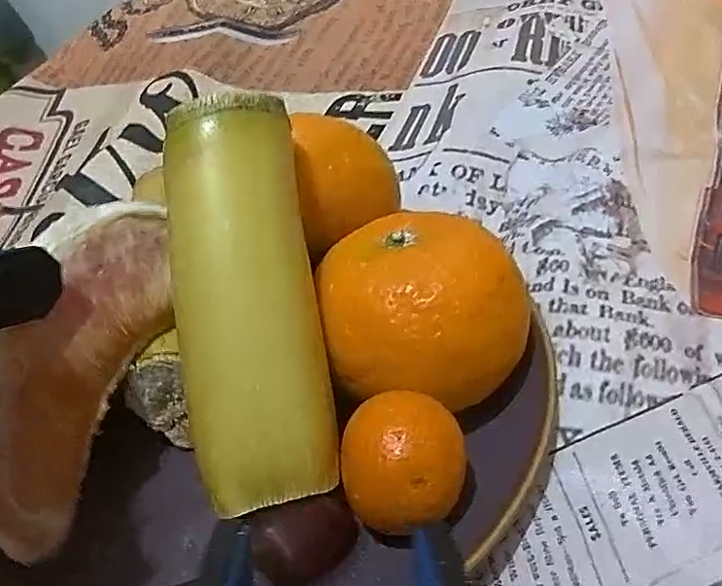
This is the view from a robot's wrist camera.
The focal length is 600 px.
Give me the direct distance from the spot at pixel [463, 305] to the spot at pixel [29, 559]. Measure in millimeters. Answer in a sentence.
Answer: From the spot at pixel [463, 305] to the spot at pixel [29, 559] it is 132 millimetres.
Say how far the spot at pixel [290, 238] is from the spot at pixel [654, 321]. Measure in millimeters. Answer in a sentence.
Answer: The segment joining the spot at pixel [290, 238] and the spot at pixel [654, 321] has a length of 122 millimetres.
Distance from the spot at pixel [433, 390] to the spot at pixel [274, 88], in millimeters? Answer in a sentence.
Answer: The direct distance between the spot at pixel [274, 88] and the spot at pixel [433, 390] works out to 282 millimetres.
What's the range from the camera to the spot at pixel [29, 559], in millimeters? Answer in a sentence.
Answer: The spot at pixel [29, 559] has a depth from the camera of 130 millimetres.
